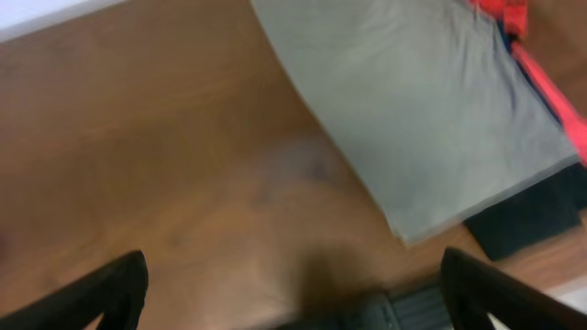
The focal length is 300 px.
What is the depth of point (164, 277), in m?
0.424
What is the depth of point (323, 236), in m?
0.417
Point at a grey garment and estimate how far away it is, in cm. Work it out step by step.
Location: (425, 104)
Edge pixels: (329, 134), (496, 29)
Apparent span = √((496 − 329)² + (134 − 29)²) = 197 px
Real span ≈ 32.4 cm
Distance from the camera = focal length × real span ÷ apparent span = 300 × 32.4 ÷ 197 = 49.3 cm
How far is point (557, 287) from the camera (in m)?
0.358
